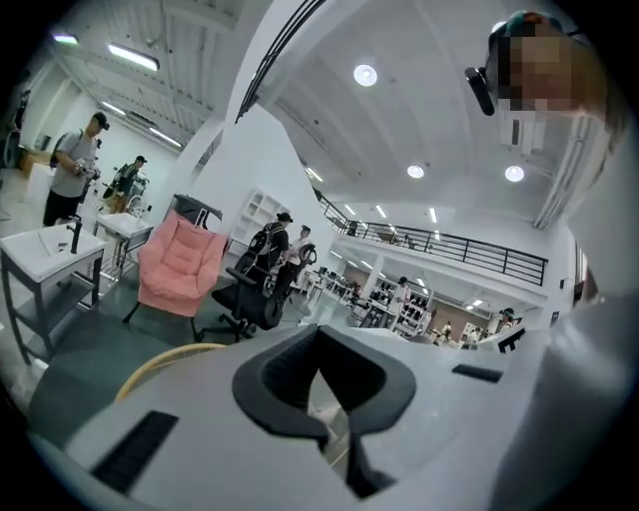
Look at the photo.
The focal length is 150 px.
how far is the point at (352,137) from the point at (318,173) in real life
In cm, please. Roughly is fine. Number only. 340
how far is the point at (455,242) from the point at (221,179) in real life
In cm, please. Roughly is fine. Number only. 702
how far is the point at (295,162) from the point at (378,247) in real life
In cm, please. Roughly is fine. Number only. 428
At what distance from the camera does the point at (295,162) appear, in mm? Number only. 3550
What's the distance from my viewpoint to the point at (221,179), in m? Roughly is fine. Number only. 2.56
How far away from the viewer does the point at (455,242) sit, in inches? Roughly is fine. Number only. 162
